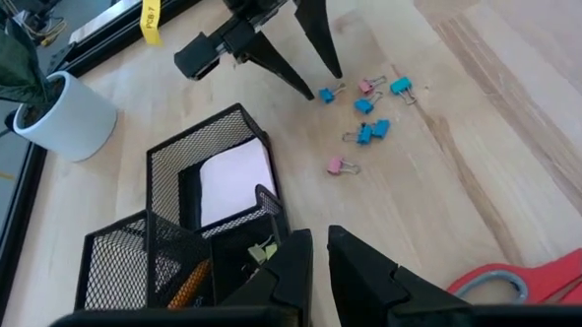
Which edge of the photo, left or right, is the blue clip @ (x=381, y=126) farther from?

Left.

If the gripper moved left, as seen from its wrist camera, would that carry it toward the blue clip @ (x=381, y=126)?

No.

